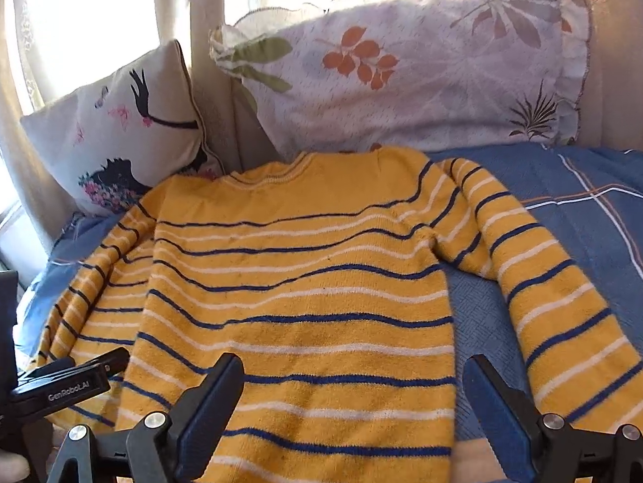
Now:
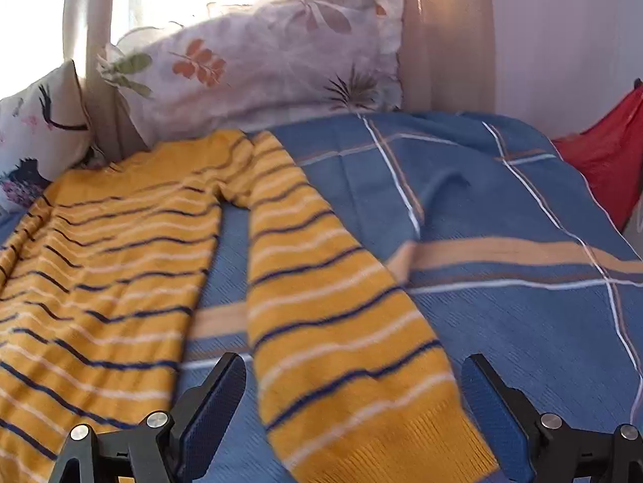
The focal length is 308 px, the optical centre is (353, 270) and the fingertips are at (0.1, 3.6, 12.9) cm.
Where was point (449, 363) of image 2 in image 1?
out of view
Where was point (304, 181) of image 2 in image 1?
[565, 255]
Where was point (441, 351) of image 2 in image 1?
out of view
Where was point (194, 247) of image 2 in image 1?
[423, 336]
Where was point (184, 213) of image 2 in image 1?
[387, 272]
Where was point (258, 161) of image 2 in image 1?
[481, 208]
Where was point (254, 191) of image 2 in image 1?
[497, 257]
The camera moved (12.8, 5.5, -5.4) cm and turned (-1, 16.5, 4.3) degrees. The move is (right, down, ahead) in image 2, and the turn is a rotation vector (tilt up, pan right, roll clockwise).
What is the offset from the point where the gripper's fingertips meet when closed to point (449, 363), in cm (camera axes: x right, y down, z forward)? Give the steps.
Match in image 1: out of view, so can't triangulate
Depth ≈ 15.4 cm
Right of the camera ≈ 5.1 cm
Down from the camera ≈ 5.0 cm
Offset = (right, down, depth) - fingertips = (5.1, 5.0, 15.4) - (0.1, 3.6, 12.9) = (5.0, 1.4, 2.5) cm
Is that point where the fingertips would close? no
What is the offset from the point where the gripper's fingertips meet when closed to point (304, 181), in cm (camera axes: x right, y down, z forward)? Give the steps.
Match in image 1: (565, 255)
Lens distortion: too large to triangulate
Depth ≈ 25.4 cm
Right of the camera ≈ -4.2 cm
Down from the camera ≈ -7.7 cm
Offset = (right, down, depth) - fingertips = (-4.2, -7.7, 25.4) - (0.1, 3.6, 12.9) = (-4.3, -11.3, 12.5) cm
Is that point where the fingertips would close? no
